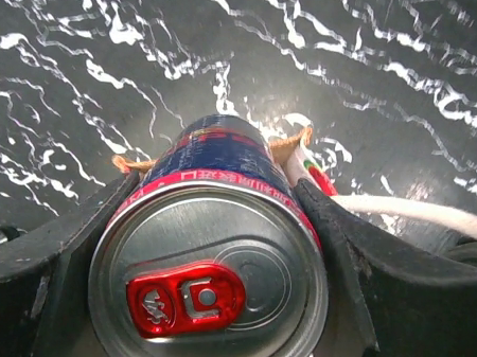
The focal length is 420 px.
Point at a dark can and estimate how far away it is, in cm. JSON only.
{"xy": [208, 279], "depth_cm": 8.8}
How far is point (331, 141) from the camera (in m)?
0.419
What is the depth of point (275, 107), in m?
0.433
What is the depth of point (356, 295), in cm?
7.4
